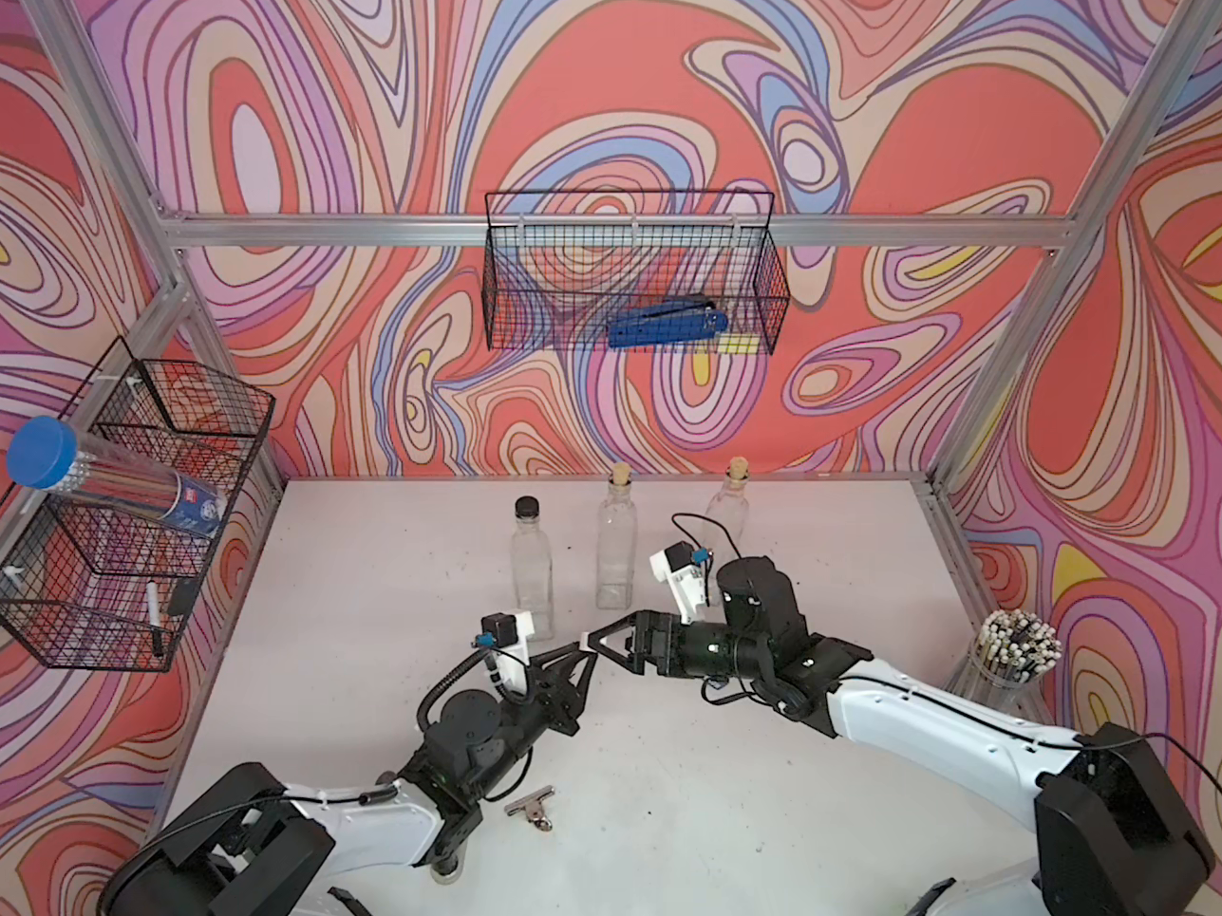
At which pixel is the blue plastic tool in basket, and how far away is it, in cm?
(690, 322), 91.6 cm
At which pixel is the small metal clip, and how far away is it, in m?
(532, 804), 0.870 m
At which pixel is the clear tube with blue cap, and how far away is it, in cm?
(47, 452), 63.3 cm
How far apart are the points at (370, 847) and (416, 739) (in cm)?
10.7
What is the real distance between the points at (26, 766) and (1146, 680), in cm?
124.1
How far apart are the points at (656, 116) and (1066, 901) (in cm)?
88.4
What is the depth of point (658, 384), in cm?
113.7
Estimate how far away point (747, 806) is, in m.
0.877
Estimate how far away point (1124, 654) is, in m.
0.844
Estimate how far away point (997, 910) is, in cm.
55.9
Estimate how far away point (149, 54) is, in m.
0.770
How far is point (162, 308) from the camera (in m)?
0.903
